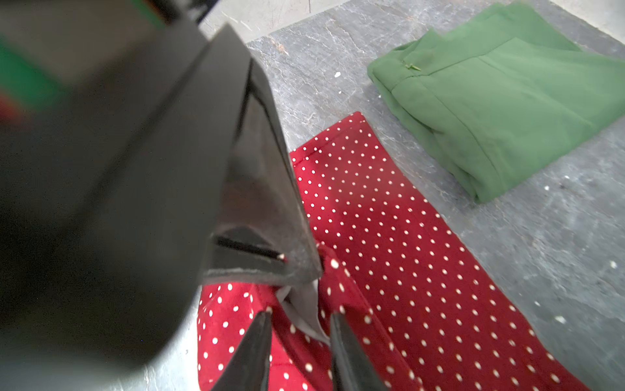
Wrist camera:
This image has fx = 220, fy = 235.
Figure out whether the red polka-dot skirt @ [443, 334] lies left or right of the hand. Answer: right
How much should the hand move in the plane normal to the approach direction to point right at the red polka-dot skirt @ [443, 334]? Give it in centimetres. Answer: 11.4 cm to the right / 8.4 cm down
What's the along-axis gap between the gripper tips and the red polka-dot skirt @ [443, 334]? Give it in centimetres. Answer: 5.0 cm
